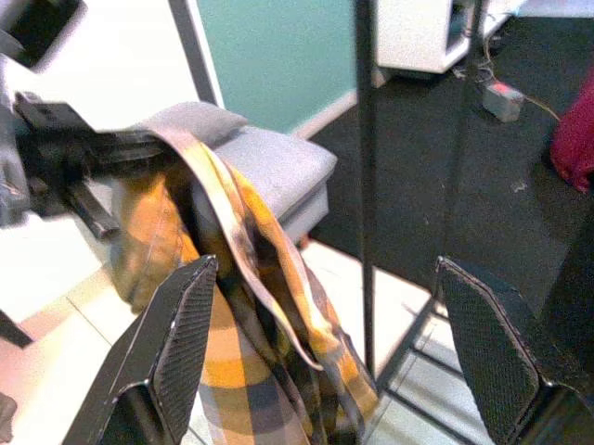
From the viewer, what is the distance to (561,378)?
0.066 meters

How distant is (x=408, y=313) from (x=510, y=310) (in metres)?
0.957

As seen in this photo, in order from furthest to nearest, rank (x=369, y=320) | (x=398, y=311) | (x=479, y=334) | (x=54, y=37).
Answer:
(x=398, y=311)
(x=369, y=320)
(x=54, y=37)
(x=479, y=334)

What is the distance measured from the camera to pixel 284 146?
1.031 m

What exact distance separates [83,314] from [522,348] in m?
1.305

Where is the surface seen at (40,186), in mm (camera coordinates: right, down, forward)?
(-139, -17, 202)

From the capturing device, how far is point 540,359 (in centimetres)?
7.0

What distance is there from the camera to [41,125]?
0.199m

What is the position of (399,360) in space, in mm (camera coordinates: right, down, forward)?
(224, 315, 829)

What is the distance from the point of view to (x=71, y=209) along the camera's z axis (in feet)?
0.719

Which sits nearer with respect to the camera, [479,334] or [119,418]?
[119,418]

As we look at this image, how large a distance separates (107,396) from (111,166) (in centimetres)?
19.6

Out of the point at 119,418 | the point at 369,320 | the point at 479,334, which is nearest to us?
the point at 119,418

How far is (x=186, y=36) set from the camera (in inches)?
43.49

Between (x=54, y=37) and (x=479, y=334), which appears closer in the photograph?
(x=479, y=334)

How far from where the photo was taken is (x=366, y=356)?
0.649 metres

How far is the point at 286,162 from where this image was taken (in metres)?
0.985

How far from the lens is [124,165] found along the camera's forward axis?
23.7cm

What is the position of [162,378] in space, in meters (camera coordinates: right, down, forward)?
(-0.025, 0.030, 0.071)

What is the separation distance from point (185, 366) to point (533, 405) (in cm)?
6.8

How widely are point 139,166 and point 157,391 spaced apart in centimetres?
20.3

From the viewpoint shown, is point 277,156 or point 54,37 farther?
point 277,156

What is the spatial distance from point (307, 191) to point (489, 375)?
35.48 inches
